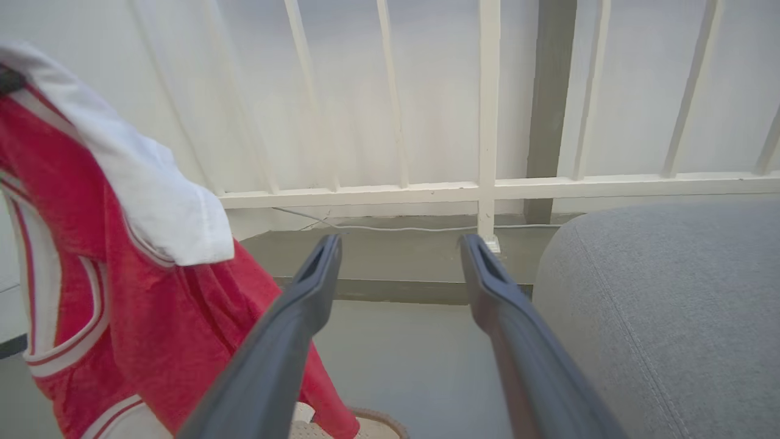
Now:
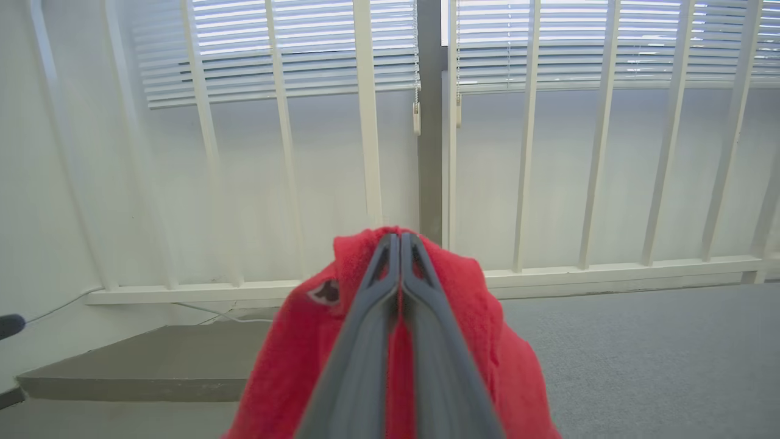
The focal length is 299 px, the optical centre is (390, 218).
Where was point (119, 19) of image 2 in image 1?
out of view
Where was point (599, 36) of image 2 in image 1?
out of view
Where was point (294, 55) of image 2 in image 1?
out of view
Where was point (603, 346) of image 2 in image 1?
out of view
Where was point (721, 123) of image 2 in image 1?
out of view
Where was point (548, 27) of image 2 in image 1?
out of view
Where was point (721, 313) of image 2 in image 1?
out of view
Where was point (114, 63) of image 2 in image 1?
out of view
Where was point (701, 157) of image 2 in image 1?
out of view
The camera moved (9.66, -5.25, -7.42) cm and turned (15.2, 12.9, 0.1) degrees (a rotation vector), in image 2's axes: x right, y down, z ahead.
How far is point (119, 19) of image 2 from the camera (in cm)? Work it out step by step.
In image 1: out of view, so can't triangulate
Depth by eye ≈ 68.3 cm
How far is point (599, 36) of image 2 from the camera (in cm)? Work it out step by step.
In image 1: out of view, so can't triangulate
Depth by eye ≈ 72.7 cm
